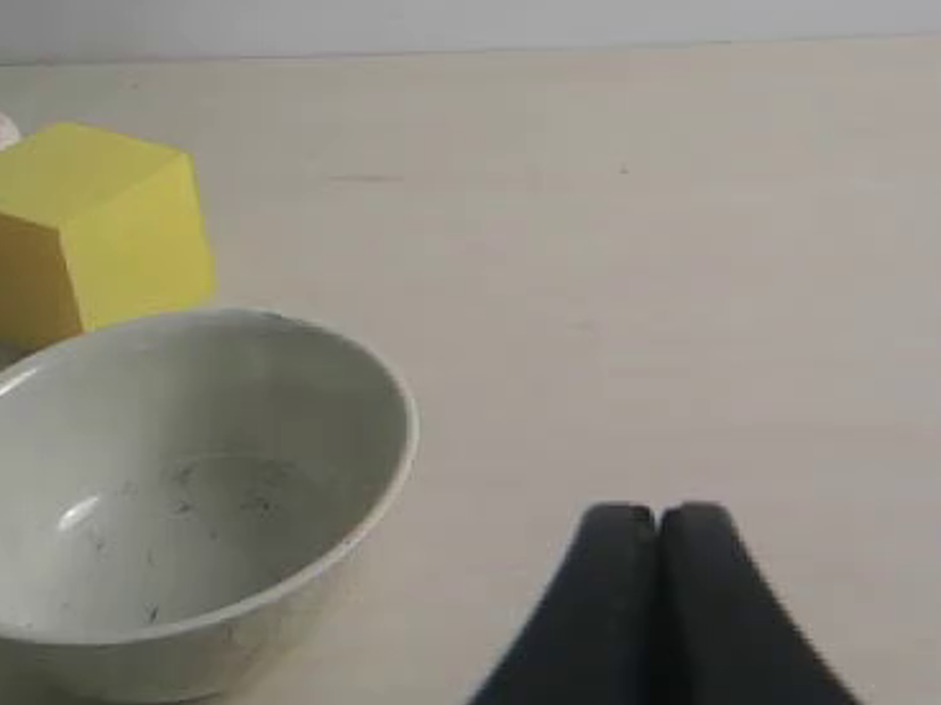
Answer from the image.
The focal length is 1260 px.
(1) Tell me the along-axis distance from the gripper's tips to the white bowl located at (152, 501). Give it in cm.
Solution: 21.9 centimetres.
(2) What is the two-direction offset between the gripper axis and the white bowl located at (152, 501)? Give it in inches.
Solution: Left: 5.6 inches and down: 4.9 inches.
